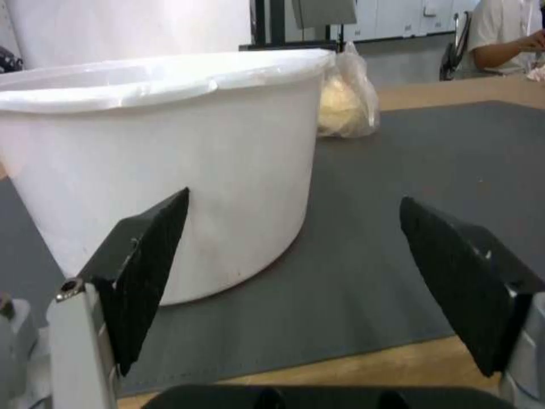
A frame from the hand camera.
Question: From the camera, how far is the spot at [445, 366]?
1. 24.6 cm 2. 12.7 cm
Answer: 2. 12.7 cm

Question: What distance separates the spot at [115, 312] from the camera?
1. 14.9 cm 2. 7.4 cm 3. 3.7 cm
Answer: 2. 7.4 cm

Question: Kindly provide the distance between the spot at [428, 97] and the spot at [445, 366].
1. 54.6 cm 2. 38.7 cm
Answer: 1. 54.6 cm

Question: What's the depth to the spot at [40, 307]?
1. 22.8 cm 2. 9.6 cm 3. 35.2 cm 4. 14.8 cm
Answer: 4. 14.8 cm

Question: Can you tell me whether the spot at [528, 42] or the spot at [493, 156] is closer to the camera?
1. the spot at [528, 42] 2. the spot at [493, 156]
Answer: 2. the spot at [493, 156]

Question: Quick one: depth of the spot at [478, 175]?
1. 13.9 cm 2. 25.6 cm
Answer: 2. 25.6 cm

